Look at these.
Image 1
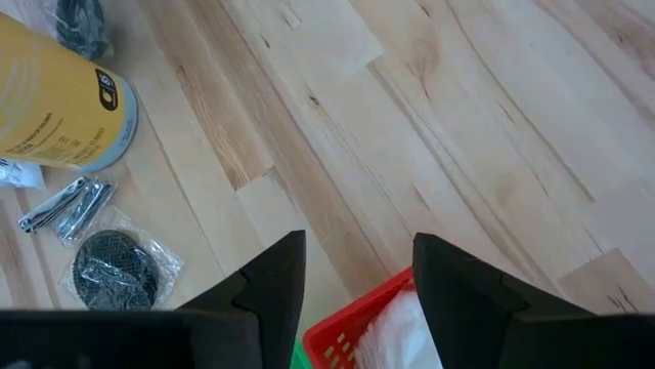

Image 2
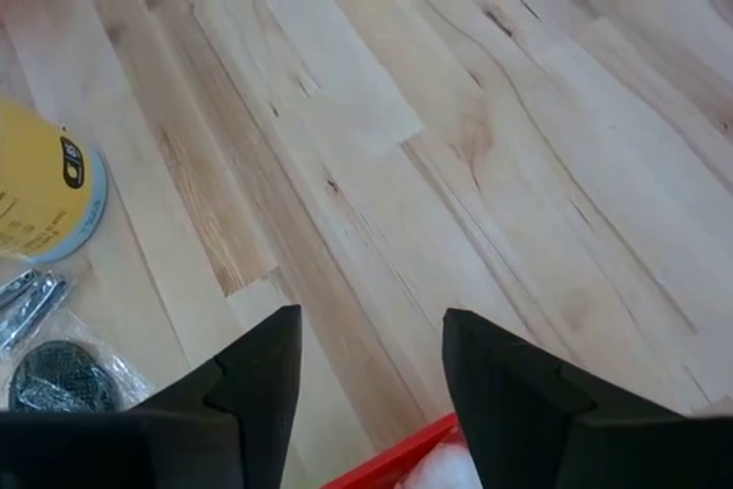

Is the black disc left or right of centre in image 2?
left
